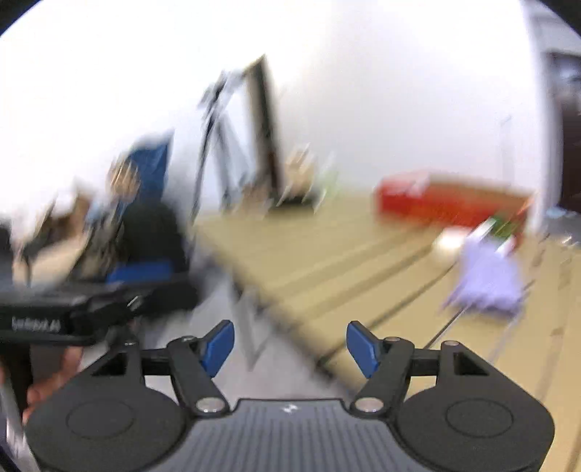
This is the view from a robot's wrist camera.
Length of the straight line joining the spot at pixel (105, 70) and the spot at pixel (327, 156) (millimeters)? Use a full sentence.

Measured in 3D, the distance from the spot at pixel (105, 70) to the spot at pixel (327, 156) is 2110 millimeters.

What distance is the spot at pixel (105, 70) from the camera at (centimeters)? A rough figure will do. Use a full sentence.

Seen from the camera, the spot at pixel (105, 70) lies at a depth of 89 centimeters.

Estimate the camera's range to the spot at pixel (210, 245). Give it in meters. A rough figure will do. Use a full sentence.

The spot at pixel (210, 245) has a depth from the camera of 0.56 meters.

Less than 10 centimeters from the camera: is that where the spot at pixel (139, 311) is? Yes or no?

no

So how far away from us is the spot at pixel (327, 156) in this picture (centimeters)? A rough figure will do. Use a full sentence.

Looking through the camera, the spot at pixel (327, 156) is about 252 centimeters away.

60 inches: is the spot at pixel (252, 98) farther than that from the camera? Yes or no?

yes

